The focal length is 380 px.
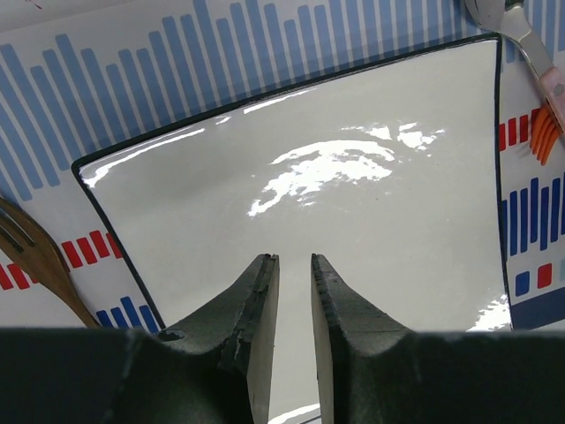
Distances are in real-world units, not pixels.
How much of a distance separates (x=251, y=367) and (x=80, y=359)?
0.130ft

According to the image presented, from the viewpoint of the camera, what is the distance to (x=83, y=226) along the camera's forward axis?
0.215 metres

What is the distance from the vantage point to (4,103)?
0.615 ft

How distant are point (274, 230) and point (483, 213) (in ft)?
0.433

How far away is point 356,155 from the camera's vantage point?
8.35 inches

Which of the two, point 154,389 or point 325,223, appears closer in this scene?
point 154,389

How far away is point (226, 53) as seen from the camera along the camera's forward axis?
0.634ft

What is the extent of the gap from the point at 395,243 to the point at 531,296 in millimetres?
128

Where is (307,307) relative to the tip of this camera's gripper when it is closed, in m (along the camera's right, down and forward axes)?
(0.012, 0.041, 0.093)

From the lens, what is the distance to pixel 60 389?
0.031 m

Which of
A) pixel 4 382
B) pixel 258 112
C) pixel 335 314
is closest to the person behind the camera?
pixel 4 382

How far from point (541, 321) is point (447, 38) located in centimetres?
22.5

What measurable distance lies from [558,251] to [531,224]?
3.5 centimetres

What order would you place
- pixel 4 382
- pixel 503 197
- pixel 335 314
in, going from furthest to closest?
pixel 503 197 > pixel 335 314 > pixel 4 382

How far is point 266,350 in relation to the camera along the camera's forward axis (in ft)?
0.312

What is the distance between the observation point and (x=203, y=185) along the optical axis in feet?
0.669

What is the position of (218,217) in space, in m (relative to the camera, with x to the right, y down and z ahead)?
(-0.035, 0.003, 0.213)

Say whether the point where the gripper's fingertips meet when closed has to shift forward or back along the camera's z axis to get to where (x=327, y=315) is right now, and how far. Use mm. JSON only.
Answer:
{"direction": "back", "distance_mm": 65}

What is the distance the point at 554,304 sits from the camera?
0.922 ft

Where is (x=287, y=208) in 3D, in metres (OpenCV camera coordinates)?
(0.003, -0.002, 0.218)

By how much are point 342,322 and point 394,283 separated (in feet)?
0.586

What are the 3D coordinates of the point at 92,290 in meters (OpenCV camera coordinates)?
(-0.112, 0.046, 0.228)

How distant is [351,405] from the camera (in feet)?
0.174

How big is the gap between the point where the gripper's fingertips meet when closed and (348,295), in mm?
52

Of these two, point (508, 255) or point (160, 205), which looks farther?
point (508, 255)

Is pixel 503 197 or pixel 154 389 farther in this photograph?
pixel 503 197

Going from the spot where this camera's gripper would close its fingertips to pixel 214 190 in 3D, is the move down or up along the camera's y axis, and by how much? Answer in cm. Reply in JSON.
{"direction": "up", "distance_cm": 3.1}
